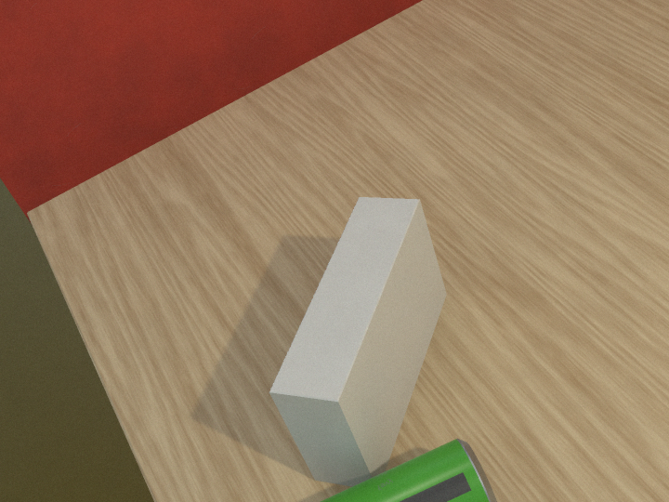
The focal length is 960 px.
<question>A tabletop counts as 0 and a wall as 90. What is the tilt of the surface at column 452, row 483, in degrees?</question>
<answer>Approximately 26 degrees.</answer>
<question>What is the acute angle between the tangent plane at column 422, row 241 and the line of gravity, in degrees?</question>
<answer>Approximately 0 degrees.</answer>
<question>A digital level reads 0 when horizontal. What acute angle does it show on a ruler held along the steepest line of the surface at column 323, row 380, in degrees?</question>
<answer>Approximately 0 degrees.</answer>
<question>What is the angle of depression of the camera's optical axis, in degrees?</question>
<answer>Approximately 42 degrees.</answer>
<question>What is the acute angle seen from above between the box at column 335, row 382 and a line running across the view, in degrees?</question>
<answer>Approximately 70 degrees.</answer>
